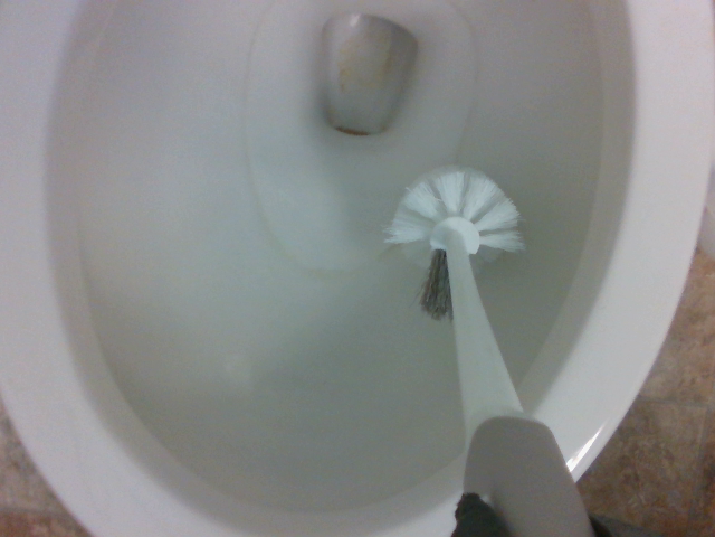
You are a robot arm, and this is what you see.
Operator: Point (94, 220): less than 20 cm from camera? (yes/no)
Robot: no
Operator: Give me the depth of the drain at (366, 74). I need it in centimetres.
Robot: 54.6 cm
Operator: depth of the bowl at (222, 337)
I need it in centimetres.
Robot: 43.1 cm
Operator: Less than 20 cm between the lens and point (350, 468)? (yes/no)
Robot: no
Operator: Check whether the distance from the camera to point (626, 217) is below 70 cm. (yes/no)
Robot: yes
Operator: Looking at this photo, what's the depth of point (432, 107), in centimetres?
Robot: 51.6 cm
